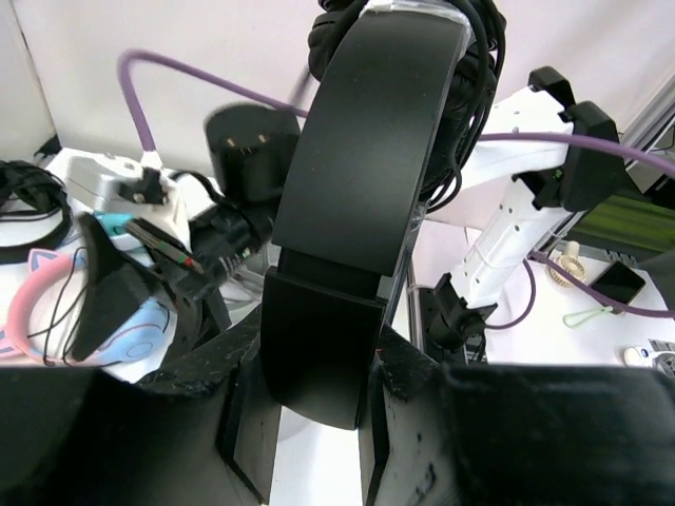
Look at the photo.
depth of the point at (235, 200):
33.1 cm
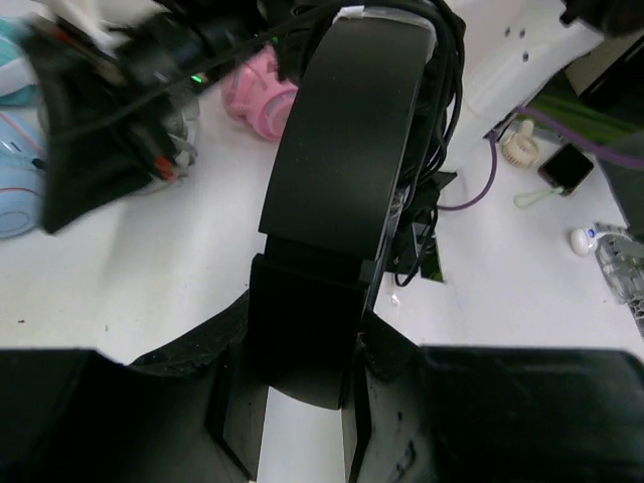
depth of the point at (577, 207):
78.2 cm
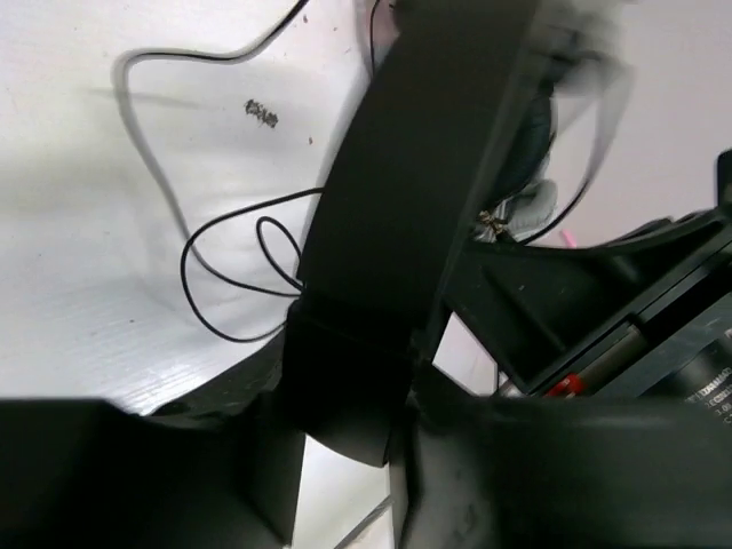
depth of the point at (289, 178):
34.3 cm
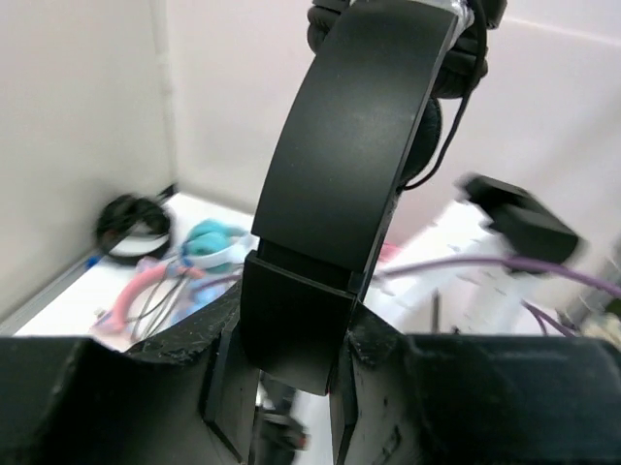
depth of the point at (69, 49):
61.7 cm
